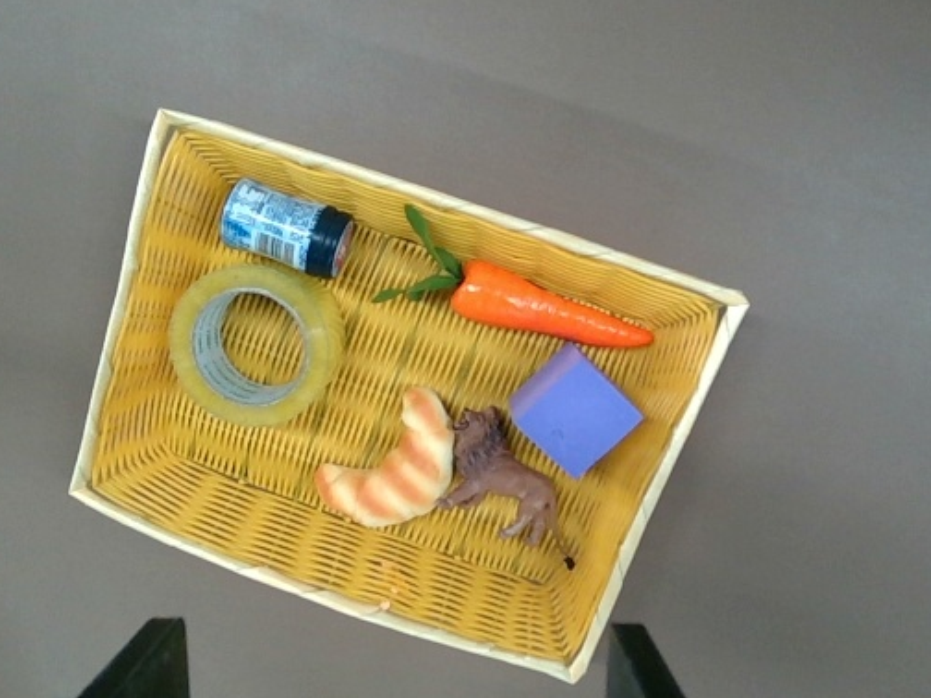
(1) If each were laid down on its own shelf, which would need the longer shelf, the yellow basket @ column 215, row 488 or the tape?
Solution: the yellow basket
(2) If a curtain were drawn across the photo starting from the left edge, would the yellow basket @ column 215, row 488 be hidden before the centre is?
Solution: yes
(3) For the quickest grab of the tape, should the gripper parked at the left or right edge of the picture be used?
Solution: left
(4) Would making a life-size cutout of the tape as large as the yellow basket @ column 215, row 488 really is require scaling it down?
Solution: no
